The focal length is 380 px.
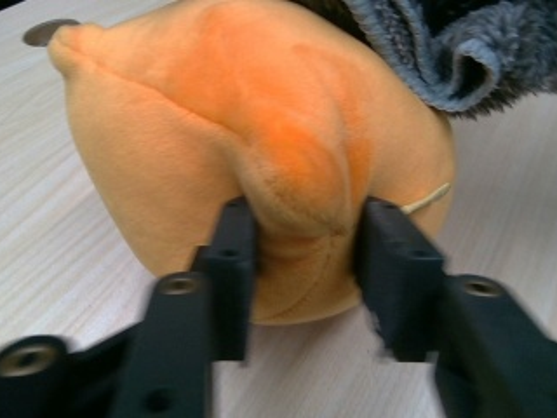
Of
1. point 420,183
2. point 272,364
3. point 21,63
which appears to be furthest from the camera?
point 21,63

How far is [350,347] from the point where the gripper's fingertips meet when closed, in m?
0.07

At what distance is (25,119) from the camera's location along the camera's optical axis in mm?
256

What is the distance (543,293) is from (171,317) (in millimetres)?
170

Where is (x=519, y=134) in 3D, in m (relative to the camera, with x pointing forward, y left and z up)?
(0.229, -0.147, 0.045)

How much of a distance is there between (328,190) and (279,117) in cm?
2.0

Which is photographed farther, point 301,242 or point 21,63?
point 21,63

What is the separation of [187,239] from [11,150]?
19.7 cm

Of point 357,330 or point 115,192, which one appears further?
point 357,330

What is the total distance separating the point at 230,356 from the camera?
0.258ft

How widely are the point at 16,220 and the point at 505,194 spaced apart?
0.860 feet

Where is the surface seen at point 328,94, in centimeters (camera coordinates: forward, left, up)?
(9.1, -1.2, 2.7)

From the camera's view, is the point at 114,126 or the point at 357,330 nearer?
the point at 114,126

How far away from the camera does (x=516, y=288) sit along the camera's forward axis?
6.55 inches

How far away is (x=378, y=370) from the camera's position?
148 millimetres

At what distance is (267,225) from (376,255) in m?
0.03

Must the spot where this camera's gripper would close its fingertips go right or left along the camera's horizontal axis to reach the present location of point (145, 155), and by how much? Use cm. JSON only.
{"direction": "left", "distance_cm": 4.4}

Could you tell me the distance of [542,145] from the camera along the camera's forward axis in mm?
223

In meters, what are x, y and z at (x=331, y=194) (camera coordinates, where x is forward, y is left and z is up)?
(0.084, -0.012, 0.003)

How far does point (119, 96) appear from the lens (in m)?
0.10

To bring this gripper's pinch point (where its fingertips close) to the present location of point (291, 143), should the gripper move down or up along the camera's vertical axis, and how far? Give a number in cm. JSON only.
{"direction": "up", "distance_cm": 2.2}

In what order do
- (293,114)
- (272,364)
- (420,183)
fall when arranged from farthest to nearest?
(272,364), (420,183), (293,114)

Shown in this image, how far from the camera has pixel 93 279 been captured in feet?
0.58

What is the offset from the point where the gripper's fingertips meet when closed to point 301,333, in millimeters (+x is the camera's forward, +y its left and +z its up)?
(44, -1, -44)

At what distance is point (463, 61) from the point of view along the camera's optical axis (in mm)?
123

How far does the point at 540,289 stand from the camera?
0.17 m

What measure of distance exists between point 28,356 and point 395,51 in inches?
5.24
